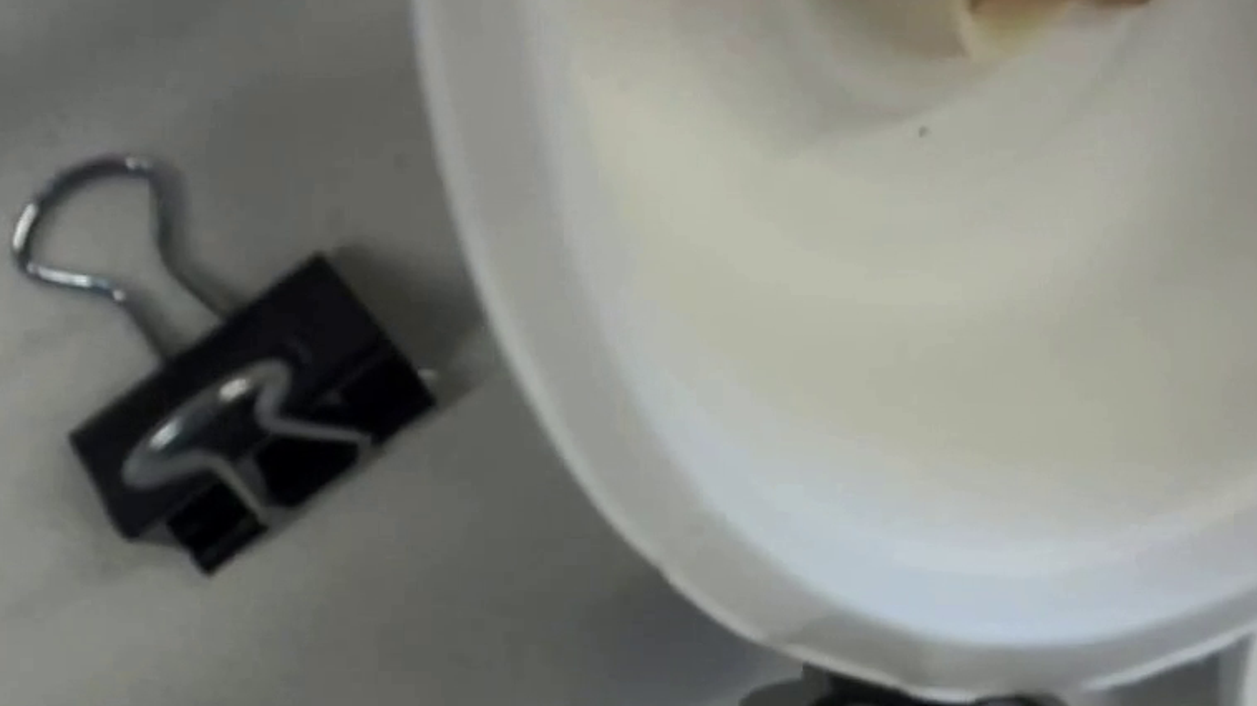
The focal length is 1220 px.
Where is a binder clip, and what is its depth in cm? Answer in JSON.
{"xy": [271, 401], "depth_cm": 10.8}
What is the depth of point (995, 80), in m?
0.144
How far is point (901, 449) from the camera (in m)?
0.131
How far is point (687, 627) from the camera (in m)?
0.176
